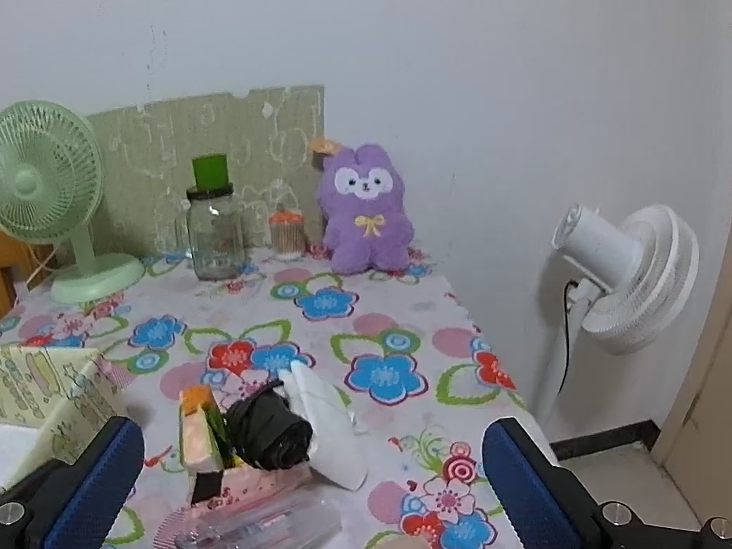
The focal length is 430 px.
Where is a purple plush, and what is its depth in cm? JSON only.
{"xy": [360, 192], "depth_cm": 64.3}
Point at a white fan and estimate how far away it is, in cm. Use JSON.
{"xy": [640, 268], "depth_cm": 57.9}
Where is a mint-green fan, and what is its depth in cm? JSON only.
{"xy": [41, 176], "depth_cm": 49.1}
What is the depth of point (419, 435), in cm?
34.4
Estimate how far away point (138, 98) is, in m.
0.664
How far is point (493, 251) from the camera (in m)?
0.802
